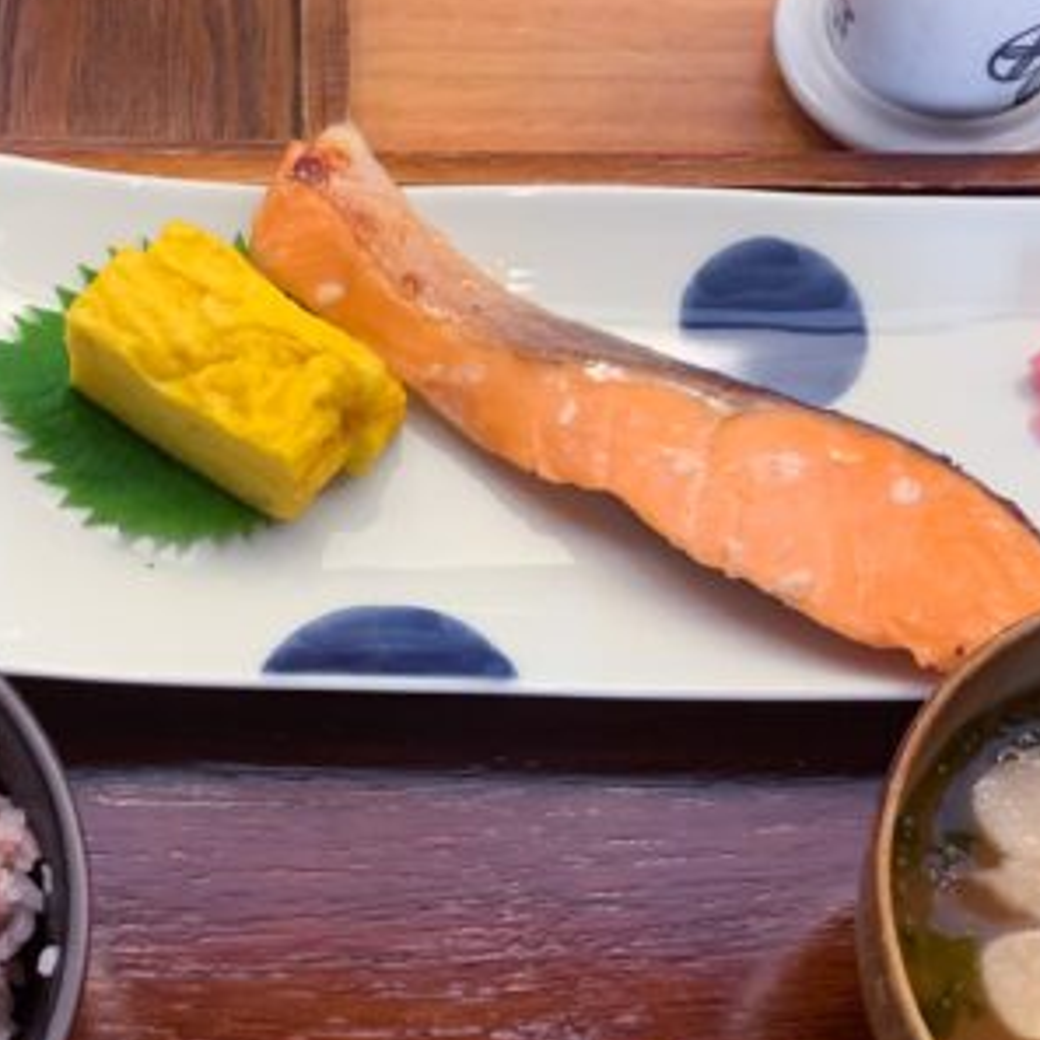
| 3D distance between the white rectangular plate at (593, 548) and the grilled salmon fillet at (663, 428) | 2.4 cm |
